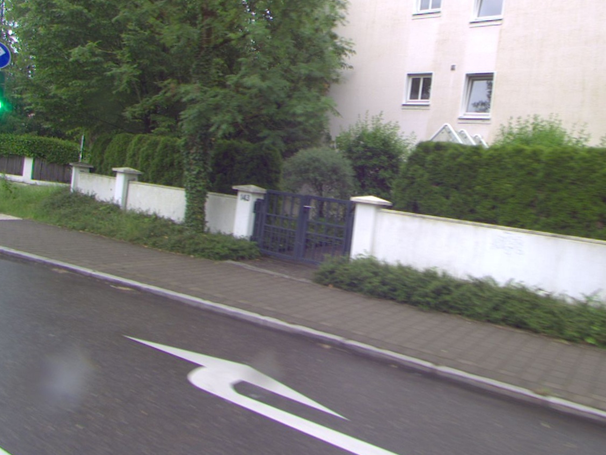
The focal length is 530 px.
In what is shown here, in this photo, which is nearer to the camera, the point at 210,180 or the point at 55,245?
the point at 55,245

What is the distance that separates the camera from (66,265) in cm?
803

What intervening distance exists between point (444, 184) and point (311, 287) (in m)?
2.65

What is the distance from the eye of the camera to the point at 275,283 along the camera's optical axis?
26.1 feet

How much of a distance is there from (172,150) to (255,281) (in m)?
5.46

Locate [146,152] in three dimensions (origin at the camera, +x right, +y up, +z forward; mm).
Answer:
(-3596, 1694, 12756)

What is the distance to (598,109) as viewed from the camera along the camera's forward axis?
1205cm

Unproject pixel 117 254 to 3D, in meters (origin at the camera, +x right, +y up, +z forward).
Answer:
(-3.05, -0.42, 9.28)

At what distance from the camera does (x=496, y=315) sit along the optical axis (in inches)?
261

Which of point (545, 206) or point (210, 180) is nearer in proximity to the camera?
point (545, 206)

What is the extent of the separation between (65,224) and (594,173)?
1057 centimetres

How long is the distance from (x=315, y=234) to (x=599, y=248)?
602cm

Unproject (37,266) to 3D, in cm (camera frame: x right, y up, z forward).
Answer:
(-381, -53, 821)

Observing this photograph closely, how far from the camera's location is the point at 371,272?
7882mm

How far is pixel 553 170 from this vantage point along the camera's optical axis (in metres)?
7.30

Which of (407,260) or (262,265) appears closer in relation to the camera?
(407,260)

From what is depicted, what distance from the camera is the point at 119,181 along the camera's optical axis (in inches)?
500

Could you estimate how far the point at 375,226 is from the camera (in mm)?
8635

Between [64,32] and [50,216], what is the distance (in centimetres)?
435

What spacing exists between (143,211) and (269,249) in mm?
3618

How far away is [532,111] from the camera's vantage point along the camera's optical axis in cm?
1316

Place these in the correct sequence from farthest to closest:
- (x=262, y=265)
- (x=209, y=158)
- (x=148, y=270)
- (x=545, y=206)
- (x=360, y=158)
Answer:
(x=360, y=158) > (x=209, y=158) > (x=262, y=265) > (x=148, y=270) > (x=545, y=206)

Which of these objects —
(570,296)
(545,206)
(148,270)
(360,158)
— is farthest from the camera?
(360,158)
